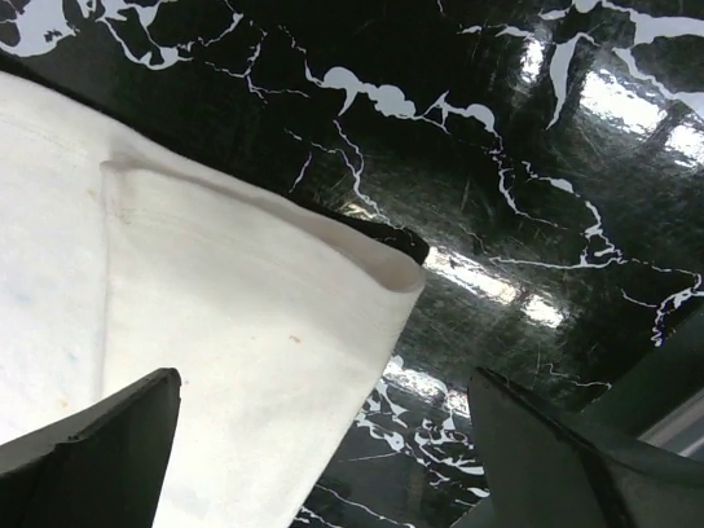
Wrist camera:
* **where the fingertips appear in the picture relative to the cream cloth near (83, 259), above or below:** below
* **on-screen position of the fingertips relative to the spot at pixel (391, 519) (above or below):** above
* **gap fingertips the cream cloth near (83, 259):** 0.126 metres
